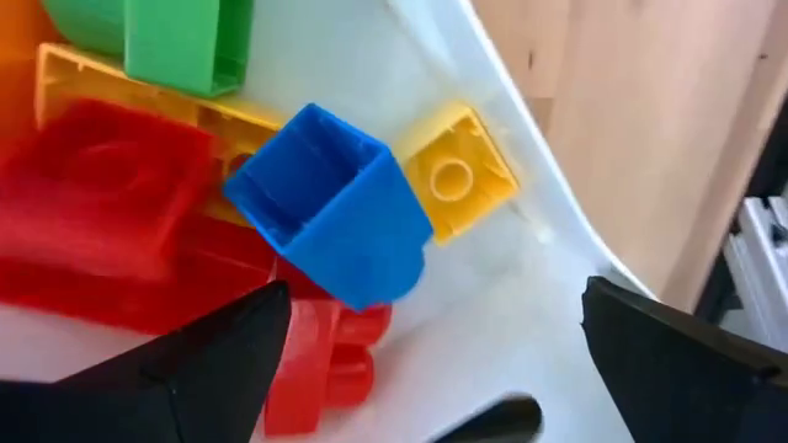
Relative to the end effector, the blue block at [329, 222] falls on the left.
